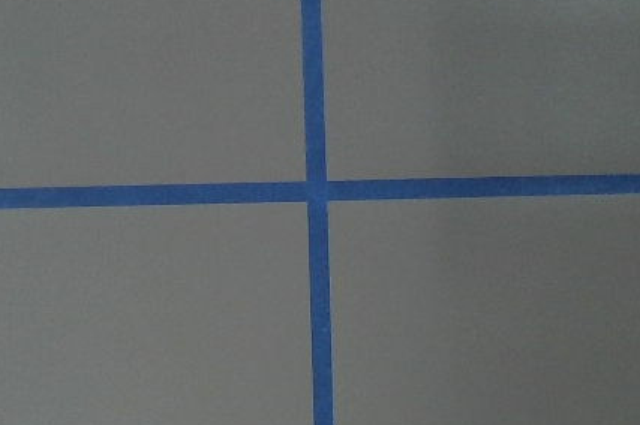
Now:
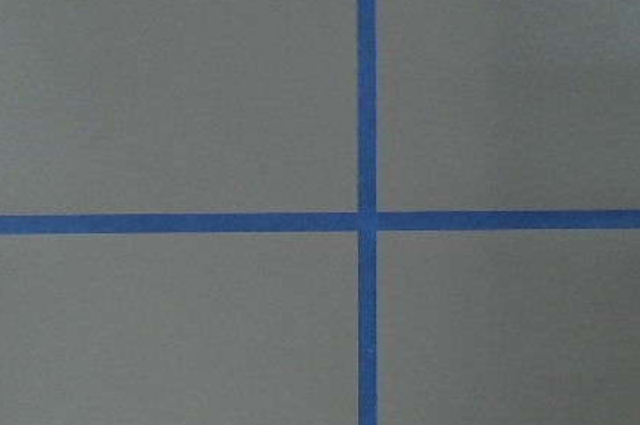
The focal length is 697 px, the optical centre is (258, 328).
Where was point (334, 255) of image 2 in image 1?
[284, 228]
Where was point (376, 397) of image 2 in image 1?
[331, 377]
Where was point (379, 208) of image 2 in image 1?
[329, 177]
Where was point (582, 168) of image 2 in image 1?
[539, 131]
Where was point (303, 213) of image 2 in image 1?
[248, 182]
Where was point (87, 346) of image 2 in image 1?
[17, 331]
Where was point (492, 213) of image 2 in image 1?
[447, 180]
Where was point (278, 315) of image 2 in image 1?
[224, 292]
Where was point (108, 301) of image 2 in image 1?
[39, 281]
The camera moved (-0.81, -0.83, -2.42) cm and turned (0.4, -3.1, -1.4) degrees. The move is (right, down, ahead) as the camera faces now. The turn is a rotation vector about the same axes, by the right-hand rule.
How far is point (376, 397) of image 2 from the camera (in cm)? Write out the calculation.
In image 1: (331, 377)
Lens distortion: small
Corrected for the turn = (331, 377) rotated by (-0.4, 3.1, 1.4) degrees = (368, 385)
Shift in y = 385 - 397 = -12 px
Pixels from centre = 385 - 328 = 57 px
Depth = (focal length * move down - pixels from centre * move ahead) / shift = (697 * (-0.83) - 57 * (-2.42)) / (-12) = (-578.51 - (-137.94)) / (-12) = -440.57 / (-12) = 36.7 cm
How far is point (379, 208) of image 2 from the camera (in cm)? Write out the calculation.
In image 1: (329, 177)
Lens distortion: small
Corrected for the turn = (329, 177) rotated by (-0.4, 3.1, 1.4) degrees = (371, 183)
Shift in y = 183 - 208 = -25 px
Pixels from centre = 183 - 328 = -145 px
Depth = (focal length * move down - pixels from centre * move ahead) / shift = (697 * (-0.83) - (-145) * (-2.42)) / (-25) = (-578.51 - 350.9) / (-25) = -929.41 / (-25) = 37.2 cm
